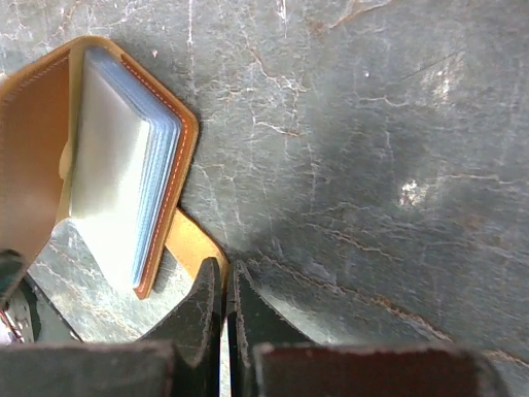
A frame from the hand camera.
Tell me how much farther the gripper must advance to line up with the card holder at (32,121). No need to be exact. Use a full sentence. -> Counting only the direction the gripper points, the card holder at (32,121) is ahead of the jaw tips by 6 cm.
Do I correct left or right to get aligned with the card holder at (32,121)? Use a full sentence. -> Relative to the end effector, the card holder at (32,121) falls on the left.
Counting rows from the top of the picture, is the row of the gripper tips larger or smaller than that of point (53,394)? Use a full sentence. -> The row number is smaller for the gripper tips.
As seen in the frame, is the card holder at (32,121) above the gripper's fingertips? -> Yes.
